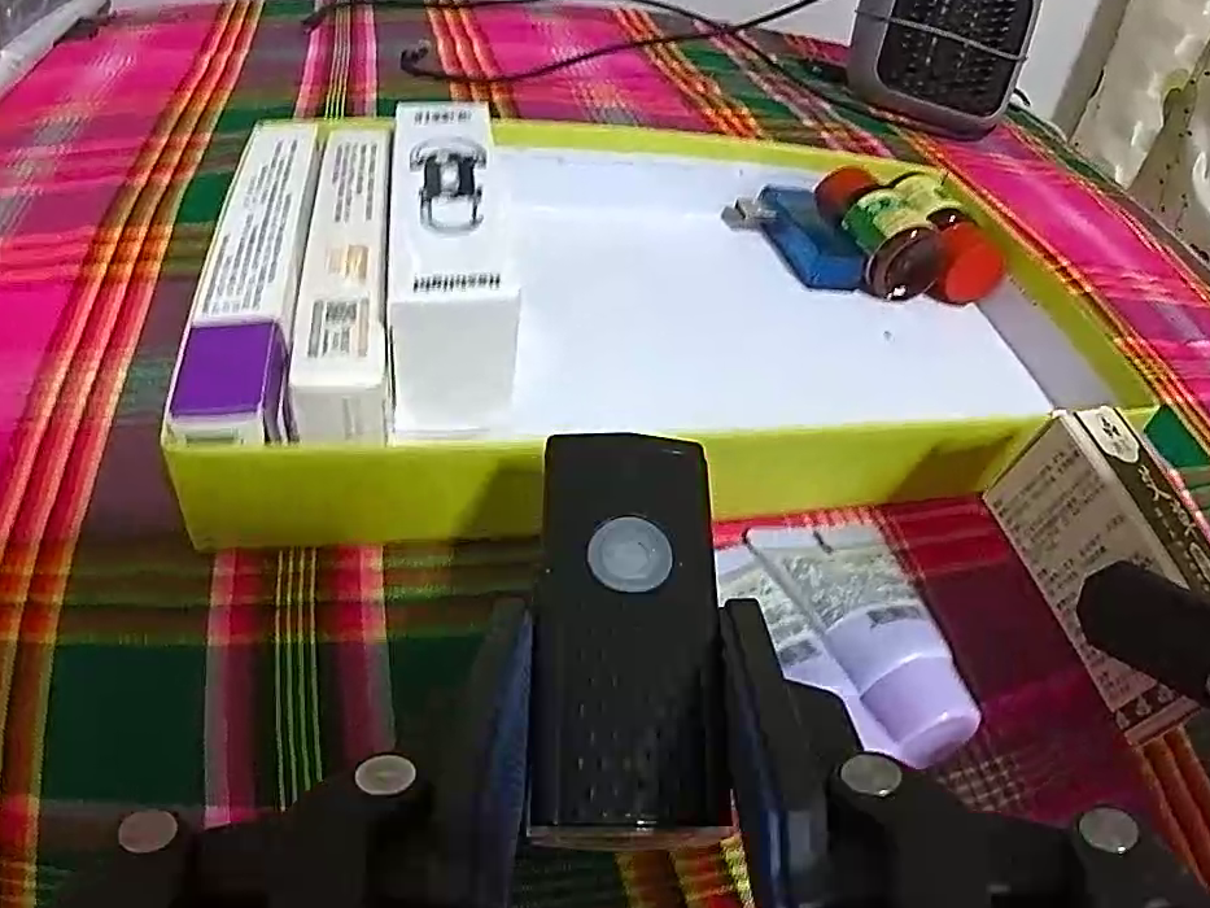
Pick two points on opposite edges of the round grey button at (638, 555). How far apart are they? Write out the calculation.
True span ~ 1.3 cm
Edge pixels: (586, 555), (672, 555)
Span in pixels = 672 - 586 = 86 px
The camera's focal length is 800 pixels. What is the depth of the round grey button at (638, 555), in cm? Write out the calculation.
Depth = focal length * true span / span in pixels = 800 * 1.3 / 86 = 12.1 cm
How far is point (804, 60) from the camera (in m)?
0.515
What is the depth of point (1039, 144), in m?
0.526
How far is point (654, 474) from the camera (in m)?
0.130
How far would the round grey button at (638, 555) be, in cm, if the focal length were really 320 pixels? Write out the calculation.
Depth = focal length * true span / span in pixels = 320 * 1.3 / 86 = 4.8 cm
